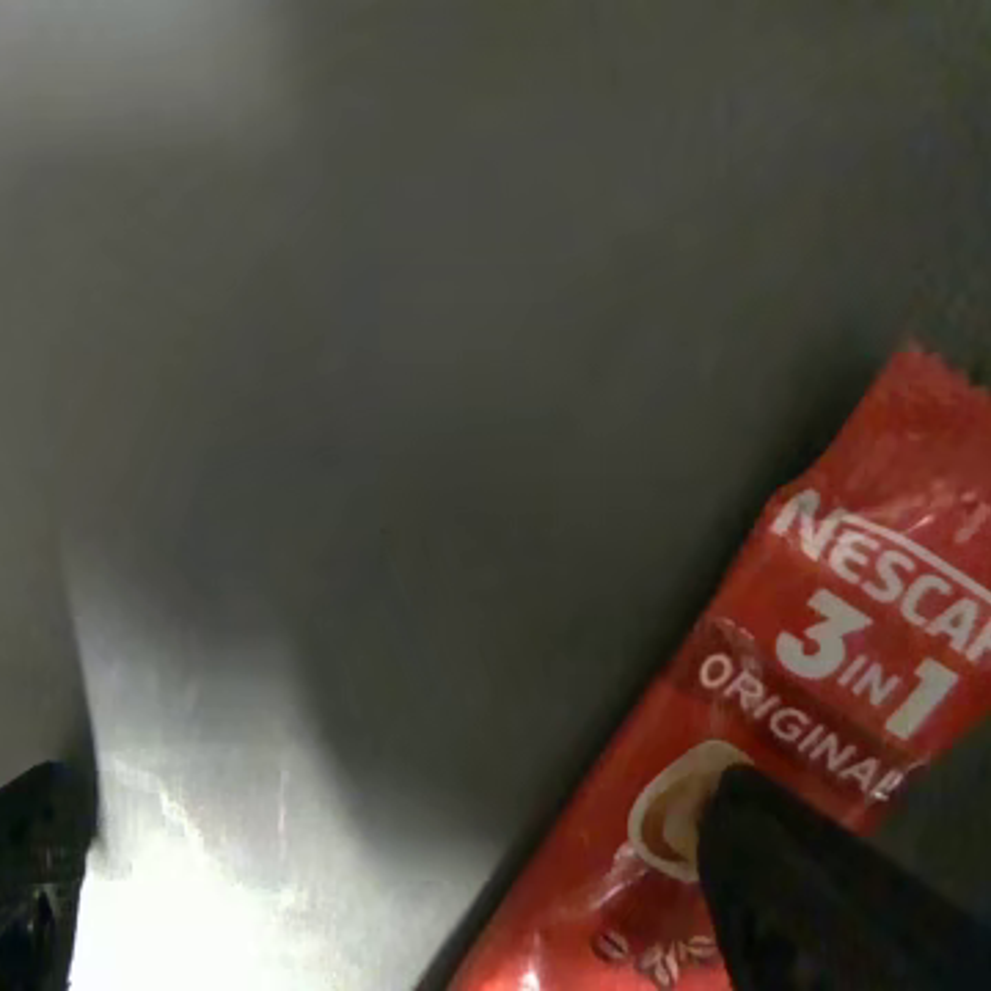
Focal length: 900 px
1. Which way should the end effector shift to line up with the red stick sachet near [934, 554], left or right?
right
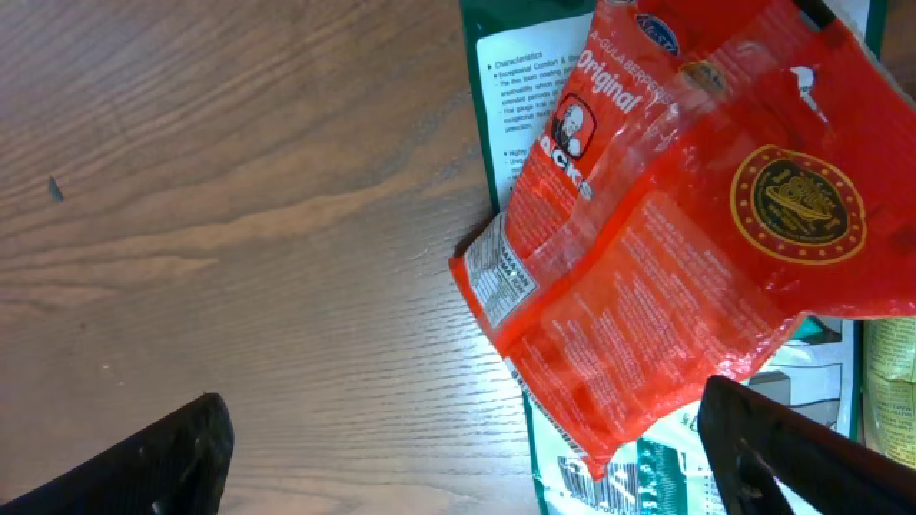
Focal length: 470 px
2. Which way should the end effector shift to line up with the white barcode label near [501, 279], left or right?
right
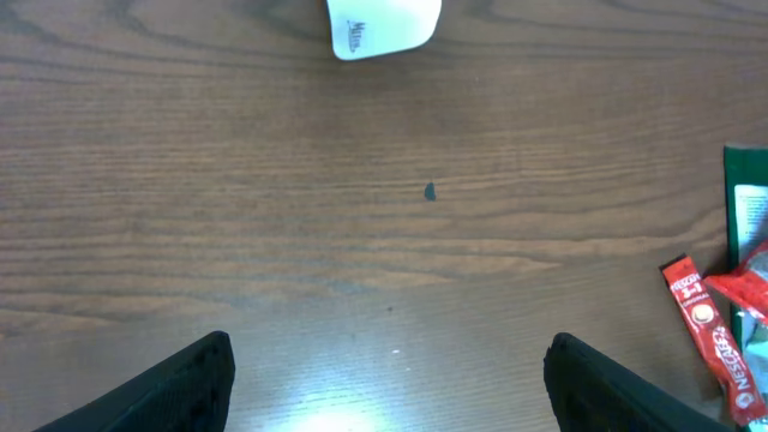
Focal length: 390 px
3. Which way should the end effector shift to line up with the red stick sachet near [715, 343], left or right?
right
